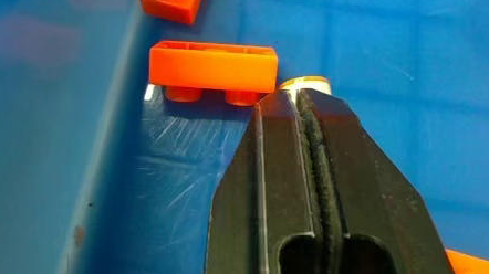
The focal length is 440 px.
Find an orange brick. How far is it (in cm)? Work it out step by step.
Pixel: (212, 69)
Endpoints: (148, 69), (276, 78)
Apparent size = sqrt((276 - 148)^2 + (78 - 69)^2) = 128 px
Actual size: about 3.5 cm
Distance = focal length * actual size / apparent size = 440 * 3.5 / 128 = 12.0 cm
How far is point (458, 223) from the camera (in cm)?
11.6
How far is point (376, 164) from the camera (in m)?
0.068
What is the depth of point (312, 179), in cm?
6.8
